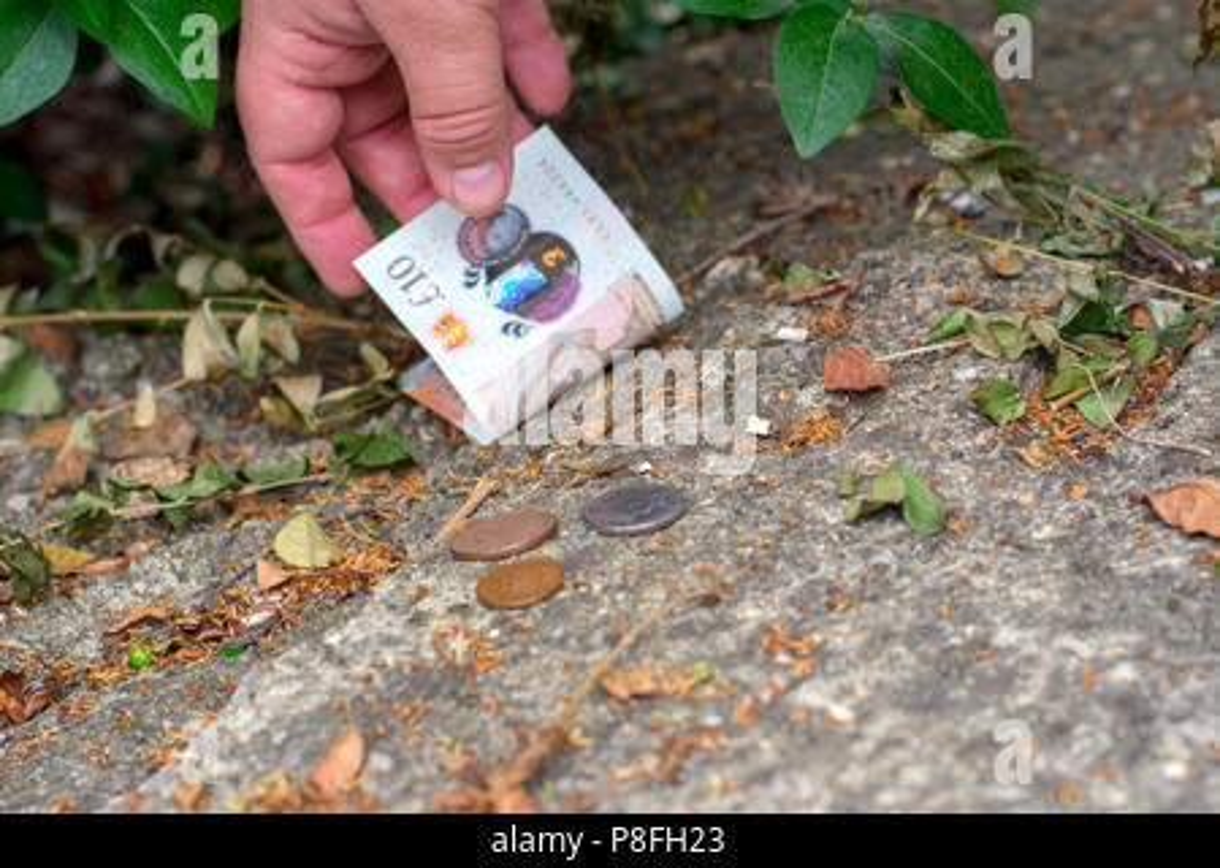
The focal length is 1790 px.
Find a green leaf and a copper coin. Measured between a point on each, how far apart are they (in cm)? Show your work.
Green leaf: pixel (942, 71), depth: about 44.6 cm
Copper coin: pixel (502, 535), depth: about 41.8 cm
Offset in the image plane: about 15.7 cm
Depth offset = 44.6 - 41.8 = 2.8 cm
Straight-line distance = sqrt(offset in the image plane^2 + depth offset^2) = sqrt(15.7^2 + 2.8^2) = 15.9 cm
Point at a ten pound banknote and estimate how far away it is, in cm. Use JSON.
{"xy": [519, 294], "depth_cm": 48.3}
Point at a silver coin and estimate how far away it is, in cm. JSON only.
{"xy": [635, 508], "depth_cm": 41.6}
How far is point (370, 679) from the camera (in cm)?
38.3
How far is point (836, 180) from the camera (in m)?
0.562
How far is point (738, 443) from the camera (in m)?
0.439
